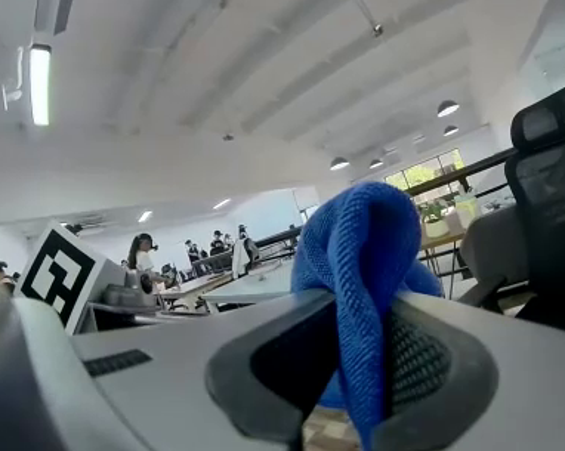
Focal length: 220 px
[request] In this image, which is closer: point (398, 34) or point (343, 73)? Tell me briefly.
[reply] Point (398, 34) is closest.
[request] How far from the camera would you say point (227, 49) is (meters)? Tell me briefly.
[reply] About 2.69 meters from the camera.
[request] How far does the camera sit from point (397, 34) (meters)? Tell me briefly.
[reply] That's 2.61 meters.
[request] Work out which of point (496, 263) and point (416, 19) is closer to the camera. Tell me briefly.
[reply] Point (496, 263) is closest.
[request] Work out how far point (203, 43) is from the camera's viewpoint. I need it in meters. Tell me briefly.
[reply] It's 2.46 meters away.
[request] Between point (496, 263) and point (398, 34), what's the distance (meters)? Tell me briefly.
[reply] Somewhere around 4.10 meters.
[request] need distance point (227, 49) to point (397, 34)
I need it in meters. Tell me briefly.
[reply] It comes to 2.86 meters.
